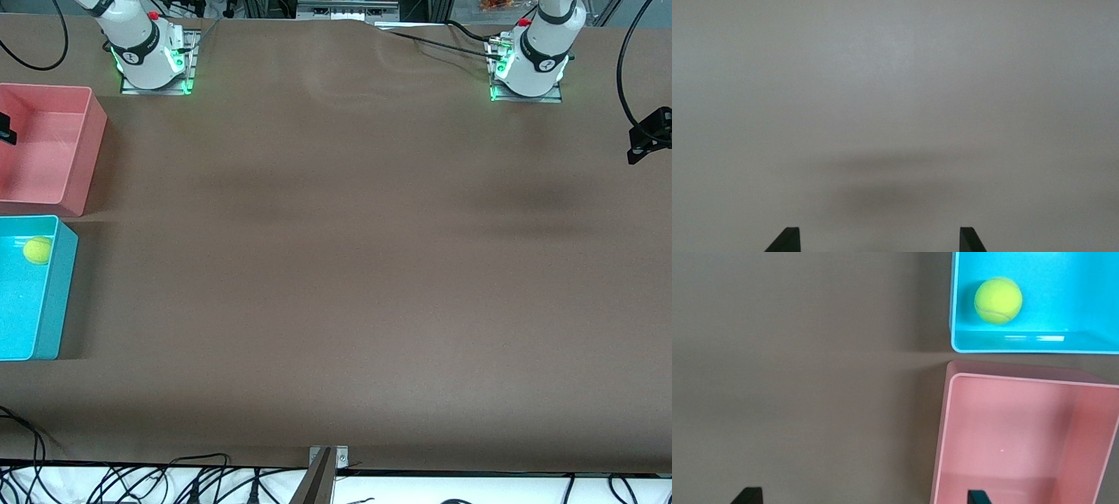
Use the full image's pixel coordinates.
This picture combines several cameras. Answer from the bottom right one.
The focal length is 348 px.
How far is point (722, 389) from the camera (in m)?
0.577
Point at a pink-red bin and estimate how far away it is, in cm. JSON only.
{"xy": [1023, 450], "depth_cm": 59.3}
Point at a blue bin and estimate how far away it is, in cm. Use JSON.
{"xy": [1068, 262], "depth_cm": 50.1}
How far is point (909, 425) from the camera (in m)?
0.590
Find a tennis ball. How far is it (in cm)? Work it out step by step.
Position in the image: (997, 301)
Edge pixels: (974, 301), (1023, 301)
Size in the image = 1023 − 974 = 49 px
Physical size ≈ 6.1 cm
Distance from the camera = focal length × physical size ÷ size in the image = 348 × 6.1 ÷ 49 = 43.3 cm
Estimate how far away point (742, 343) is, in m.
0.552
